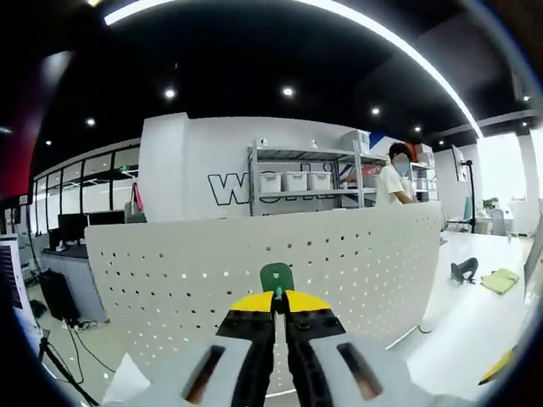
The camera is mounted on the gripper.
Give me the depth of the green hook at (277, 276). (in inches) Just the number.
5.1
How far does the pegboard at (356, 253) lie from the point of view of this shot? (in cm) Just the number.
23.7
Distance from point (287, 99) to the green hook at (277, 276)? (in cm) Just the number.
297.7
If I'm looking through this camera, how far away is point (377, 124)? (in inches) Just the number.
121.9
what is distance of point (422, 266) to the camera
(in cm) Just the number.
29.3
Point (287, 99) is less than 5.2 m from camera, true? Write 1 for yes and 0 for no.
1
